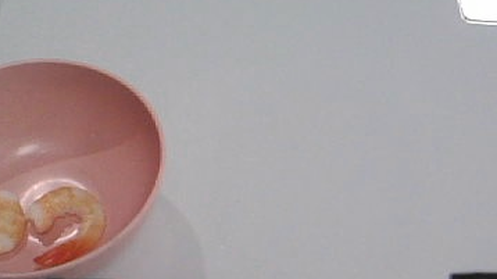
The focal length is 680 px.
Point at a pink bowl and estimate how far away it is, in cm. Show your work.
Position in the image: (28, 129)
Edge pixels: (27, 61), (27, 276)
Size in the image = 276 − 61 = 215 px
True size ≈ 11.9 cm
Depth = focal length × true size ÷ size in the image = 680 × 11.9 ÷ 215 = 37.6 cm
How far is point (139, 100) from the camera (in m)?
0.38
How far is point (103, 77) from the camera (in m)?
0.39
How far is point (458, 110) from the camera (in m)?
0.47
